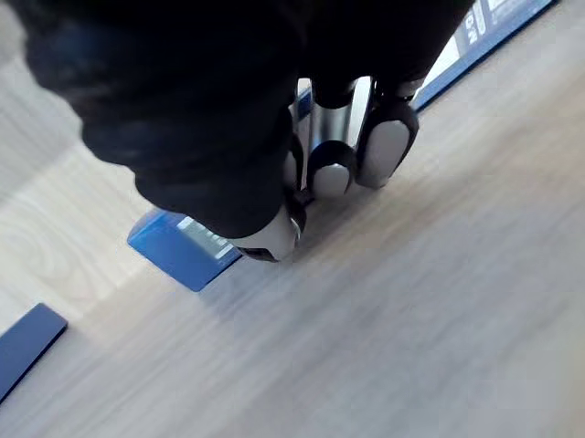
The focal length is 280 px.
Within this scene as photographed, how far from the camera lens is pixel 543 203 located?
0.07 meters

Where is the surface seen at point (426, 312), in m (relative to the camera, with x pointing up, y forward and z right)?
(-0.020, 0.067, 0.035)

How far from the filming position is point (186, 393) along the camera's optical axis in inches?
3.94

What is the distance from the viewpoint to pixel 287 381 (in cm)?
7.7

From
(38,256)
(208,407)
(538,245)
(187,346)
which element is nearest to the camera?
(538,245)

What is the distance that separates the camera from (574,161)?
0.07 m

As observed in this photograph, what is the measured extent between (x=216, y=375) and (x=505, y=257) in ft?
0.31

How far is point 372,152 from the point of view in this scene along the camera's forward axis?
0.11 metres

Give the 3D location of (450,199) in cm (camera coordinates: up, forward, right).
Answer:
(1.0, 9.2, 5.5)

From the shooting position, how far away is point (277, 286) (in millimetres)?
113

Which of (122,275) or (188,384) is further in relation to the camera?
(122,275)

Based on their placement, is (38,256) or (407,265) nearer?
(407,265)

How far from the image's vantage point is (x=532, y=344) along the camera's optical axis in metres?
0.05

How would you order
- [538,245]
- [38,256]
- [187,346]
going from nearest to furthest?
[538,245] < [187,346] < [38,256]

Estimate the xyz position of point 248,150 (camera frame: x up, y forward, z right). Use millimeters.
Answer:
(17, 60, -8)

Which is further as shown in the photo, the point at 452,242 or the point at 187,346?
the point at 187,346

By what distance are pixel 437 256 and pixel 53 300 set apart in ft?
1.51

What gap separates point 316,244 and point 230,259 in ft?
0.22

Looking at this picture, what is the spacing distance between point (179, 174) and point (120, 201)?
12.34 inches

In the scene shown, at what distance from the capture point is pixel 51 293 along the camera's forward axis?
357 mm

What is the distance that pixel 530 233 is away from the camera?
66 millimetres

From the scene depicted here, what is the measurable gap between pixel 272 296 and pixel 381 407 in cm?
5.9

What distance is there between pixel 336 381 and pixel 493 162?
87mm
